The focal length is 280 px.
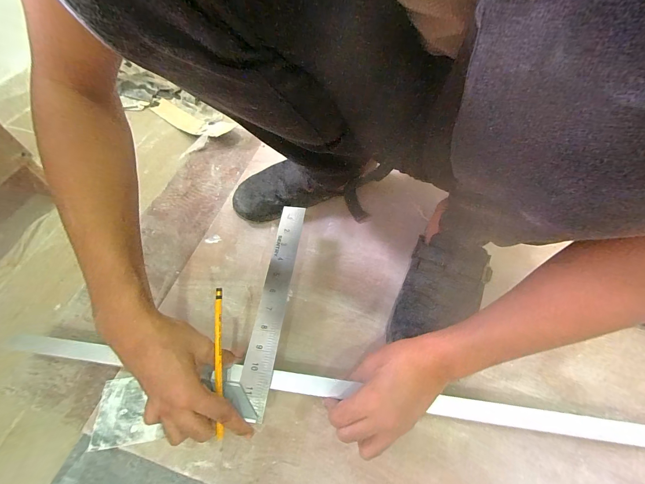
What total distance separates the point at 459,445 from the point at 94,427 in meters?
0.45

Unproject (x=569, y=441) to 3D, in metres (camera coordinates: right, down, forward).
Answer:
(0.304, 0.244, 0.350)

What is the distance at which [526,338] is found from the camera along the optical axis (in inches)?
10.18

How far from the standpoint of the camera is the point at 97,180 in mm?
286

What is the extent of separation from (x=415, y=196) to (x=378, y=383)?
0.36 metres

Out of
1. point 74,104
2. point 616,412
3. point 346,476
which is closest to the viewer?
point 74,104

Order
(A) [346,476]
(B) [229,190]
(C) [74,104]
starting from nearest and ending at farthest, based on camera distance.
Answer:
(C) [74,104] < (A) [346,476] < (B) [229,190]

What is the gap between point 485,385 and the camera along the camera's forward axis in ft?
1.26

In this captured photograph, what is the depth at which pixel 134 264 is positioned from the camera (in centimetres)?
29.9

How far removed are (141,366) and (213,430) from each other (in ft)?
0.34

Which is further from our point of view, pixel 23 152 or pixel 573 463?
pixel 23 152

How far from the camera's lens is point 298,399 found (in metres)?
0.37

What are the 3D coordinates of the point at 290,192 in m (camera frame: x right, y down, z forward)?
(-0.057, -0.087, 0.504)

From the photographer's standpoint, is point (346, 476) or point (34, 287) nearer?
point (346, 476)

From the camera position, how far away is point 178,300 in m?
0.45

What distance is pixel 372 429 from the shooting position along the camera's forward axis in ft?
0.94

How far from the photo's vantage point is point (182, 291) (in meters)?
0.46

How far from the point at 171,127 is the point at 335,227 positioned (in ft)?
1.86

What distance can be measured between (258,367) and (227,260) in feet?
0.66

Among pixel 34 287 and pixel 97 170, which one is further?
pixel 34 287

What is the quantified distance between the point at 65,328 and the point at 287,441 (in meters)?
0.37

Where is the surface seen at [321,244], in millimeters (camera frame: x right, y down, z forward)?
(-1, 5, 503)

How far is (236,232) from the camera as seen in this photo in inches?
20.34
